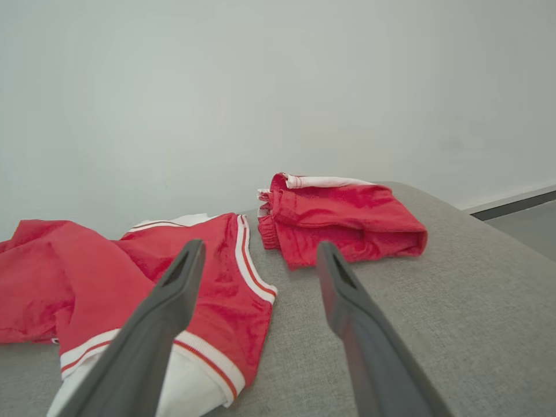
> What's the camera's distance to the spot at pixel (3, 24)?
49.2cm.
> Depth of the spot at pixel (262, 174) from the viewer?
68.2cm.
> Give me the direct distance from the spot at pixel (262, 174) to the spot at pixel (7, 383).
55.9cm.
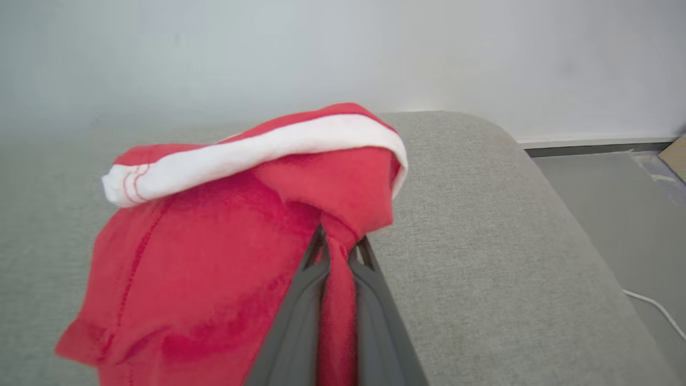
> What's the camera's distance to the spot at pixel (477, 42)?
41.8cm.
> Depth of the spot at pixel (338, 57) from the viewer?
42.6cm.
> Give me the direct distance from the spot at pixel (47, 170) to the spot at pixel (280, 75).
33.3cm.
